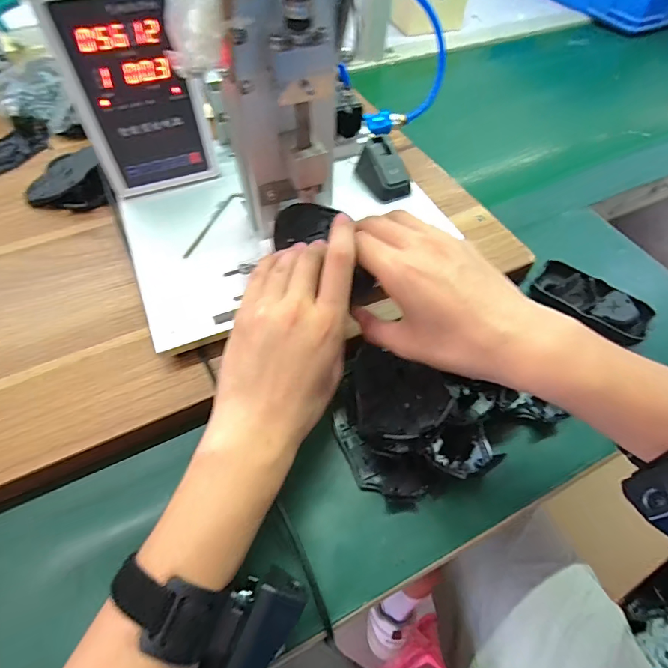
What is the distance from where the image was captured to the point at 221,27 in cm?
24.1

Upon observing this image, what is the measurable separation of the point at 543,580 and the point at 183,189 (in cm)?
54.4

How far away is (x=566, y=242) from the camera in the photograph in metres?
0.511

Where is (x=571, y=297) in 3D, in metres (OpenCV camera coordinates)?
(0.243, -0.037, 0.434)

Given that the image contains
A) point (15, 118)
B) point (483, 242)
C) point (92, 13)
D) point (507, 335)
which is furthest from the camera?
point (15, 118)

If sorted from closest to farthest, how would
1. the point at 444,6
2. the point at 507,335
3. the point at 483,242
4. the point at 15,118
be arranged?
1. the point at 507,335
2. the point at 483,242
3. the point at 15,118
4. the point at 444,6

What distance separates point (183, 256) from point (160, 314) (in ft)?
0.225

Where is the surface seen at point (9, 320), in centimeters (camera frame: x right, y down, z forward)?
(-29.6, -1.3, 38.7)

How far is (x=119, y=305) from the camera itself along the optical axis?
0.405 meters

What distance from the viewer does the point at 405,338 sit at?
11.38 inches

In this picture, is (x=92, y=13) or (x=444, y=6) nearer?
(x=92, y=13)

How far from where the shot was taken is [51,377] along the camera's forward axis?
35.2 cm

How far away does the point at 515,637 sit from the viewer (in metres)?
0.408

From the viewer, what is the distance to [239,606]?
0.246 meters

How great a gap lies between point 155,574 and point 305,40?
0.313m

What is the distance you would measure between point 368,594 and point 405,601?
617 millimetres

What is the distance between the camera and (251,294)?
0.932 feet

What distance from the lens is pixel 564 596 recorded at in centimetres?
41.1

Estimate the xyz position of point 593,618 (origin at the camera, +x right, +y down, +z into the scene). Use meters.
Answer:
(0.249, 0.274, 0.408)

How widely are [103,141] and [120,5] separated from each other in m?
0.113

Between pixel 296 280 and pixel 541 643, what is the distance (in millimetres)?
408

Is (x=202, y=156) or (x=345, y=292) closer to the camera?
(x=345, y=292)

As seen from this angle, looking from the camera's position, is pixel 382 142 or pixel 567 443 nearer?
pixel 567 443
